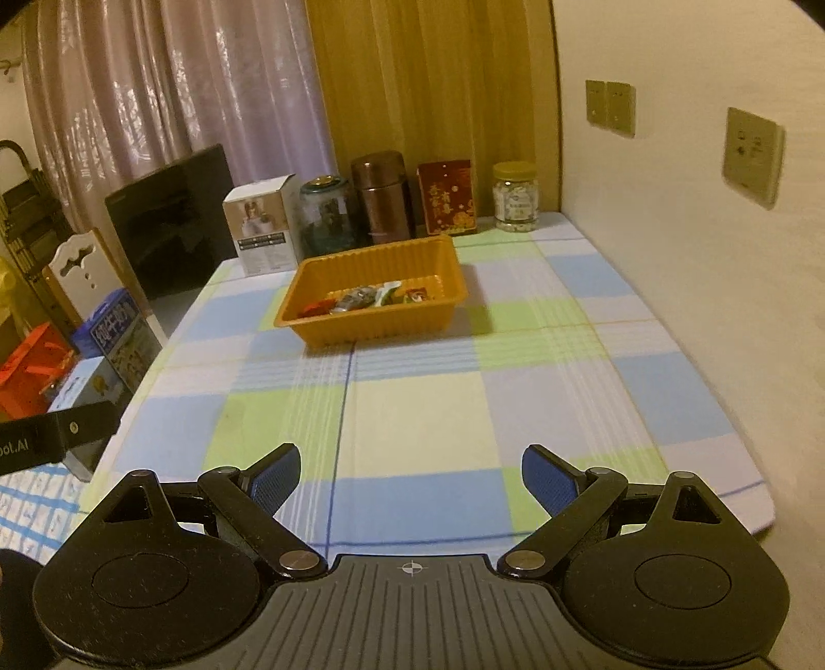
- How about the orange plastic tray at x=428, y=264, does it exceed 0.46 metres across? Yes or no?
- no
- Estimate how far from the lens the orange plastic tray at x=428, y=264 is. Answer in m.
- ~0.669 metres
